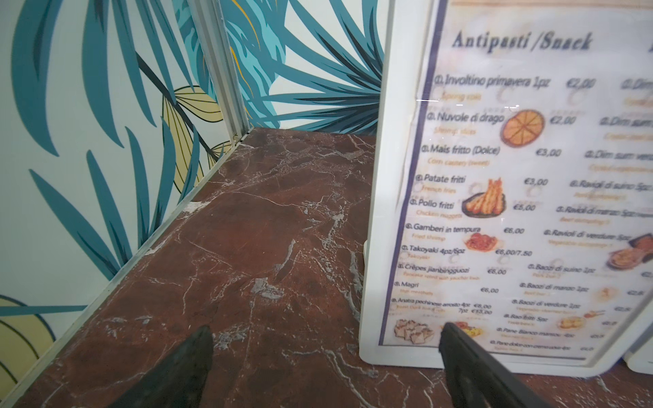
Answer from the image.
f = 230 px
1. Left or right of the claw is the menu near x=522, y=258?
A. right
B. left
A.
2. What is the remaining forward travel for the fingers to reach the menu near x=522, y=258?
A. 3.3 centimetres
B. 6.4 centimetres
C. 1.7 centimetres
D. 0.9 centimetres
A.
